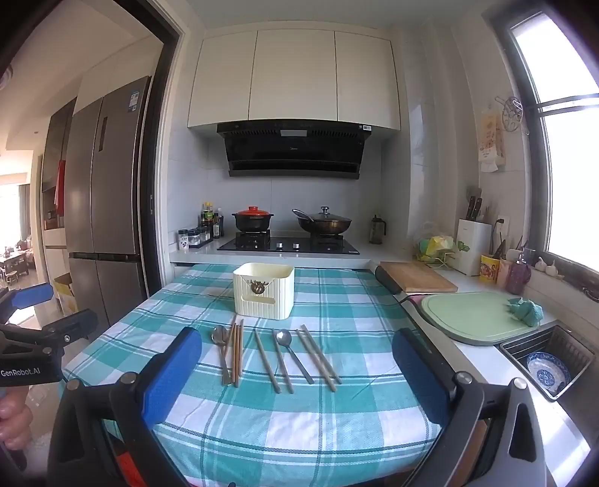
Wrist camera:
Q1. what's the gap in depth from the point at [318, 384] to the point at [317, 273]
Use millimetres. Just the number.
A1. 656

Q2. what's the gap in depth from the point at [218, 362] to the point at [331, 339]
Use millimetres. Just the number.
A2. 108

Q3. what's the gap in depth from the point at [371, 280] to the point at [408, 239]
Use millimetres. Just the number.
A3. 203

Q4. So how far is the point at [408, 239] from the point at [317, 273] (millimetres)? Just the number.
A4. 549

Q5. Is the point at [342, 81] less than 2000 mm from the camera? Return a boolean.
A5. true

